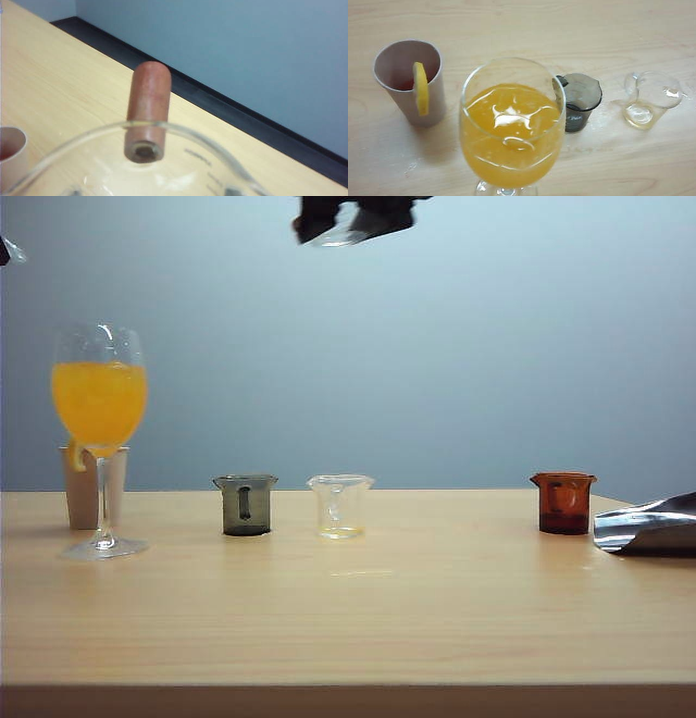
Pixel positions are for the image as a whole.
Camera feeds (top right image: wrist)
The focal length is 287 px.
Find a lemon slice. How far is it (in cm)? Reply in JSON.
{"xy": [419, 89], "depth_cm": 27.1}
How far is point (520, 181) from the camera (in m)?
0.20
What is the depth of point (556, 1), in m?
0.54
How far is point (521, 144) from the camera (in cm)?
18.1
